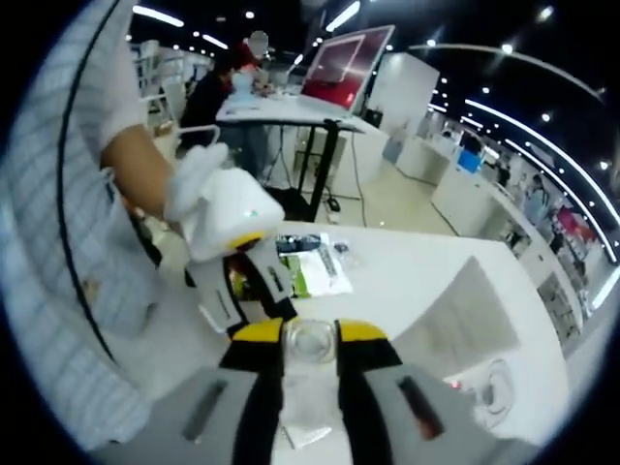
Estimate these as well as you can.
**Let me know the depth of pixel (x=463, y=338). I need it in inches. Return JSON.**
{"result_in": 2.9}

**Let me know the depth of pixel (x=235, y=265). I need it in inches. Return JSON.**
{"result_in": 7.7}

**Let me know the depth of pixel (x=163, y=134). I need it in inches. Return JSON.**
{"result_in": 103.9}

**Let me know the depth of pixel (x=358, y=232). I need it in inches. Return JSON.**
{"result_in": 16.0}

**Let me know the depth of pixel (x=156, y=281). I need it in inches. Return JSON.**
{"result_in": 8.6}

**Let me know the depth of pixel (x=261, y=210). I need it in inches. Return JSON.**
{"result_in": 5.0}

